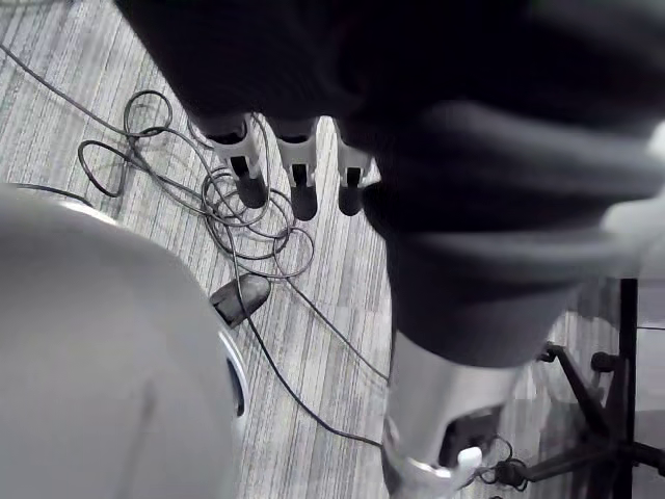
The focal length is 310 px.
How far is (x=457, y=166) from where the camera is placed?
0.055m

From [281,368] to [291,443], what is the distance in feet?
0.514

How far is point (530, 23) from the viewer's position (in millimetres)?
42

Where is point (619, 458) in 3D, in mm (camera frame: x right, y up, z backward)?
(871, -626, -988)

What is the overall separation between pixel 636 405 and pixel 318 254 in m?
1.251

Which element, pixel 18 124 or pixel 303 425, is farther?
pixel 303 425

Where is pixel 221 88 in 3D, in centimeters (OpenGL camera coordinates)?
(-2.8, 3.9, -7.2)

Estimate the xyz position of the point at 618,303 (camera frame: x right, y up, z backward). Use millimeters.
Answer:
(1033, -159, -1188)

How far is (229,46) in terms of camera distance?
6.0cm

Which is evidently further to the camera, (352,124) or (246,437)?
(246,437)

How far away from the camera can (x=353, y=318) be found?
2.350ft

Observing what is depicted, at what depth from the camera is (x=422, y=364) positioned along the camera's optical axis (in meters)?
0.073

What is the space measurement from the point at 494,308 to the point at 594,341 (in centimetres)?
136.7

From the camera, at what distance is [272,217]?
60.7 centimetres

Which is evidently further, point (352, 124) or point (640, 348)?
point (640, 348)

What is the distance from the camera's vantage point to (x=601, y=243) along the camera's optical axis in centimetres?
5.9

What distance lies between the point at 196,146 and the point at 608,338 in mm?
1431

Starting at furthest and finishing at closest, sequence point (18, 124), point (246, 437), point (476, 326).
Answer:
1. point (246, 437)
2. point (18, 124)
3. point (476, 326)

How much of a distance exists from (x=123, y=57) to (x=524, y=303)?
689 mm

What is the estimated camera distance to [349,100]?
0.203ft

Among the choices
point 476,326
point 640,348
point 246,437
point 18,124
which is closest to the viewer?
point 476,326

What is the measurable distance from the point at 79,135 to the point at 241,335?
42.1 cm

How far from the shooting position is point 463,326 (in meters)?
0.066
